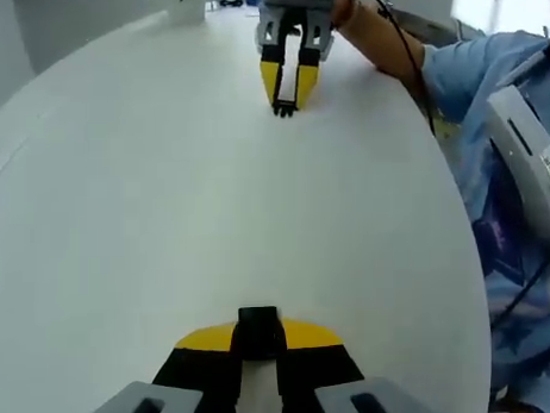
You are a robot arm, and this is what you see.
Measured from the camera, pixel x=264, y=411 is 9.5 centimeters away.
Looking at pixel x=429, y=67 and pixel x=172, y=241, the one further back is pixel x=429, y=67.
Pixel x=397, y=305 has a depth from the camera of 13.2 centimeters.
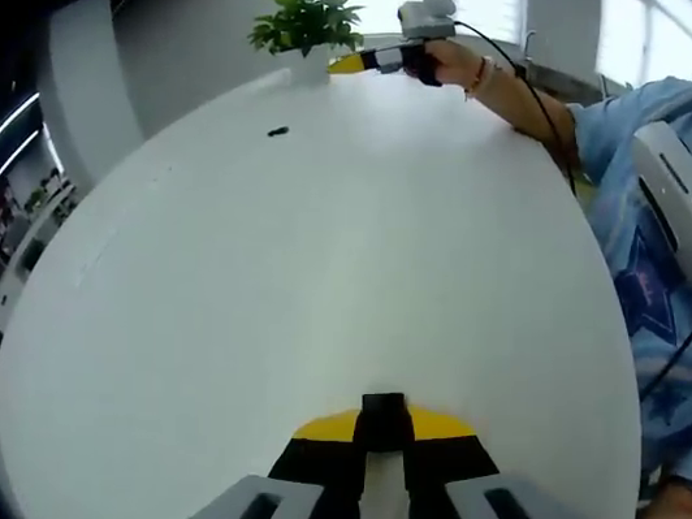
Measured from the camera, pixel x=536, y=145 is 29.5 centimeters away.
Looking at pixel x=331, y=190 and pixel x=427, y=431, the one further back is pixel x=331, y=190.
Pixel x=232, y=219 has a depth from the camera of 24.6 centimeters.
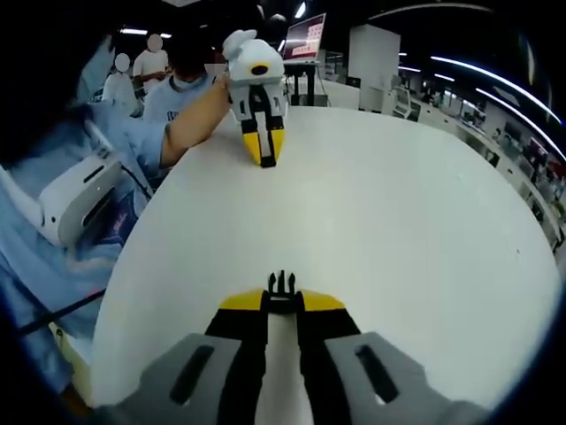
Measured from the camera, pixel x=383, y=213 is 19.3 centimeters away.
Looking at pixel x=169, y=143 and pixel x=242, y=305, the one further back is pixel x=169, y=143.
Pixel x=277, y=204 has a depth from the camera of 20.5 centimeters.
